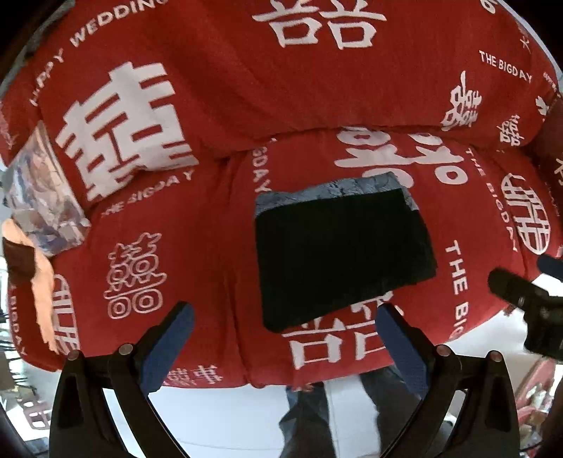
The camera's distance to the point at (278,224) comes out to 0.33 m.
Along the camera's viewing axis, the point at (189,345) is 0.35 m out.
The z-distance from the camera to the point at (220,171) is 0.49 m.
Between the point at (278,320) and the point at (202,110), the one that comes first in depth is the point at (278,320).
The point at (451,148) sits 0.44 m from the camera.
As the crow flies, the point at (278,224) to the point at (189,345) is 0.28 m.
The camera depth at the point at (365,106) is 0.38 m.
